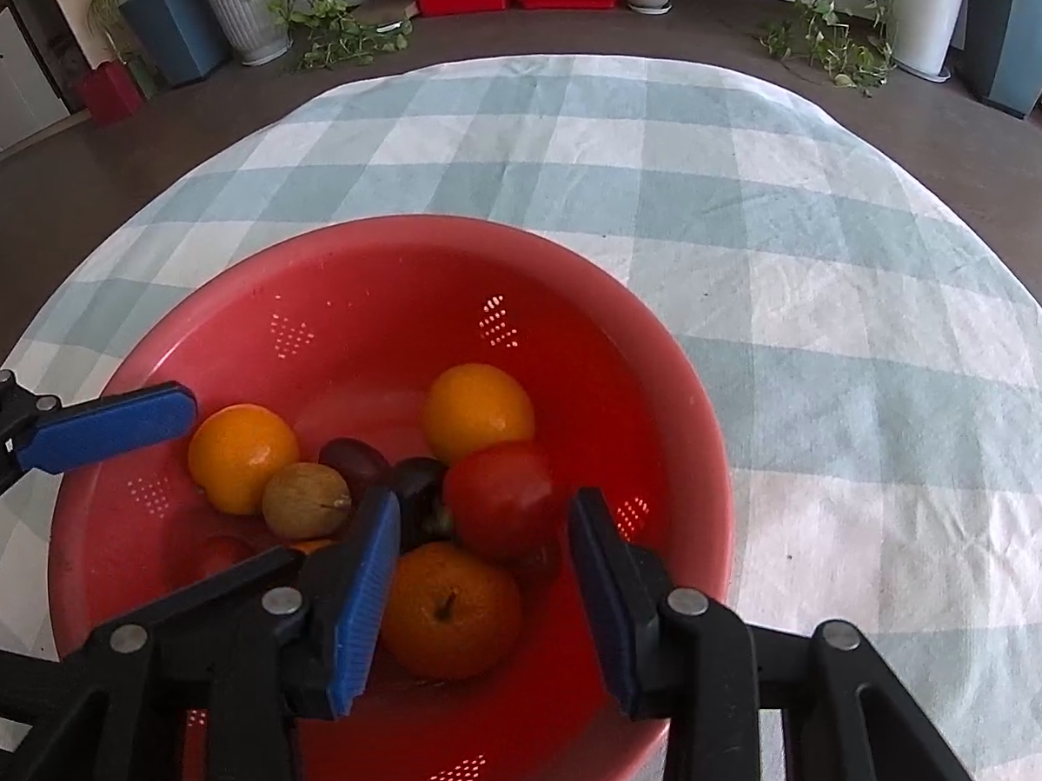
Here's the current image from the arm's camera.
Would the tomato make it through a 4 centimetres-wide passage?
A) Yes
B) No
A)
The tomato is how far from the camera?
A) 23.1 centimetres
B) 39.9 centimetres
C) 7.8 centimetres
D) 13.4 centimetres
D)
